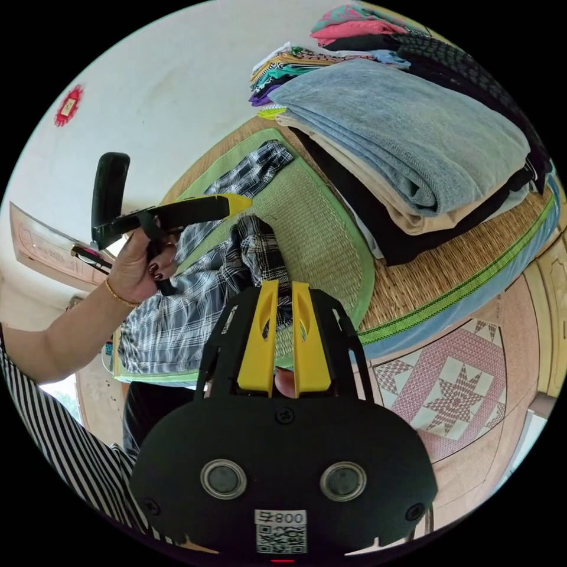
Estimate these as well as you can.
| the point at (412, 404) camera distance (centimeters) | 38.6 |
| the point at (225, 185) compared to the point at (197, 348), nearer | point at (197, 348) |
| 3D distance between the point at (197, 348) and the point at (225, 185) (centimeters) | 34.7 |
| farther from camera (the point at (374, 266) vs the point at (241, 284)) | point at (241, 284) |
